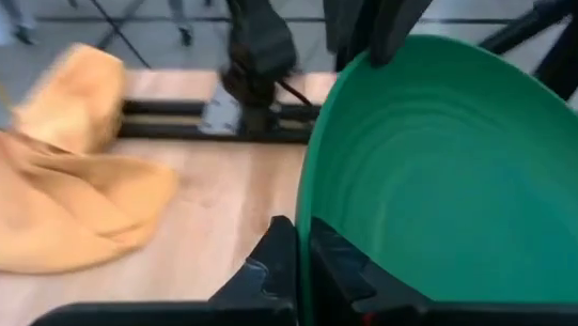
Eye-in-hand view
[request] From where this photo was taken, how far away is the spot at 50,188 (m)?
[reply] 0.418m
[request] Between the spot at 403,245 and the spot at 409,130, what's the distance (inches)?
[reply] 2.2in
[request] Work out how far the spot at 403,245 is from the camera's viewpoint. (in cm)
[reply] 15.4cm
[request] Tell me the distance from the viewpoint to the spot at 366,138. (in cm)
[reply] 15.6cm
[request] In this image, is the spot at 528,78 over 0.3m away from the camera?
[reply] no
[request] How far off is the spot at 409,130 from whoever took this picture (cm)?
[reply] 17.0cm
